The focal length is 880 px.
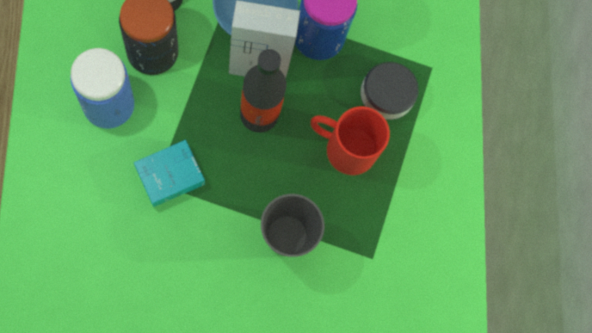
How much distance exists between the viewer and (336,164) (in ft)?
4.33

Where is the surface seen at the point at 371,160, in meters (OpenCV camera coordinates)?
(0.108, -0.009, 1.268)

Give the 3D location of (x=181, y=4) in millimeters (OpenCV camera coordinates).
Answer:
(-181, -255, 1382)

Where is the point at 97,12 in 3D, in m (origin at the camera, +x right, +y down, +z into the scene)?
(-0.310, -0.241, 1.366)

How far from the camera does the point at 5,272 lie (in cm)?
125.6

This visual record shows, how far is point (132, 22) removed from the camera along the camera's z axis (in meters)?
1.22

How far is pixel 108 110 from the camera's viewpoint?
4.055 ft

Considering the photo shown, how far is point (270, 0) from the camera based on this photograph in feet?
4.57

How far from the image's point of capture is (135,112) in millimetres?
1333

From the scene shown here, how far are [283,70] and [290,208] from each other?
208 millimetres

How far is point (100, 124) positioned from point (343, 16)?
1.283ft

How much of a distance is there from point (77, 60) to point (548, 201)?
0.86m

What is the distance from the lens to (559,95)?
1549 mm

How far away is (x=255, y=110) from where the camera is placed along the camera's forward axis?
1.24m

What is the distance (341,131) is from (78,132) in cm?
39.8

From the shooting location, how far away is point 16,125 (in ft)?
4.30
